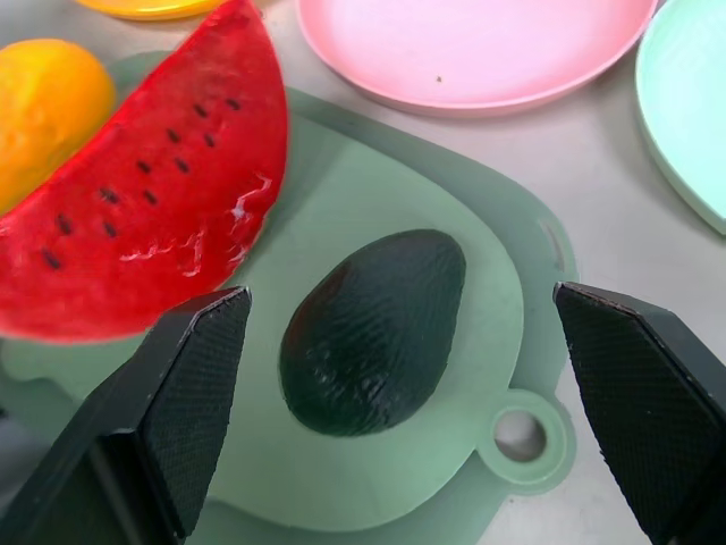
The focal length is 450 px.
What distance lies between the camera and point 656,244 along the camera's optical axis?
0.196m

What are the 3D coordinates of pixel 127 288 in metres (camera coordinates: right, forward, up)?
(-0.086, 0.167, -0.006)

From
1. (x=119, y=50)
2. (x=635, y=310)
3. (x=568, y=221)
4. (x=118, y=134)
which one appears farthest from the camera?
(x=119, y=50)

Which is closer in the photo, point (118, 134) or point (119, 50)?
point (118, 134)

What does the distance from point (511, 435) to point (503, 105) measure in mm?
149

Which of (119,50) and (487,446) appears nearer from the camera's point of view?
(487,446)

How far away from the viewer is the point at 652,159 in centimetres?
21.2

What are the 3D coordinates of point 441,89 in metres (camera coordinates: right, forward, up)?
(0.046, 0.241, 0.099)

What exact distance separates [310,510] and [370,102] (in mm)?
201

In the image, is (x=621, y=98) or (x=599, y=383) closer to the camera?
(x=599, y=383)

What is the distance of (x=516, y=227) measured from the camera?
20.2cm

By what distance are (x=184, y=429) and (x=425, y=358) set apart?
90 mm

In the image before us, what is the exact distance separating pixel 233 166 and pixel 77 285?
0.074 metres

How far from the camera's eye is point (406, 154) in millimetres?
227

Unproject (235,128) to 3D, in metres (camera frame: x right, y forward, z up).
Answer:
(-0.050, 0.185, 0.059)

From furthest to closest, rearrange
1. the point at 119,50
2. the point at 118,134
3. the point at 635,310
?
the point at 119,50, the point at 118,134, the point at 635,310

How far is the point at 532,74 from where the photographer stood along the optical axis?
23.3cm

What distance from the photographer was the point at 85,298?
0.157 meters

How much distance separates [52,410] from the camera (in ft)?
0.653

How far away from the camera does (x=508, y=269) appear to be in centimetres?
19.4

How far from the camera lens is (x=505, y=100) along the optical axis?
0.214 meters

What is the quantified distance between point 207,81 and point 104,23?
0.683ft

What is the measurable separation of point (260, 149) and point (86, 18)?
0.762ft
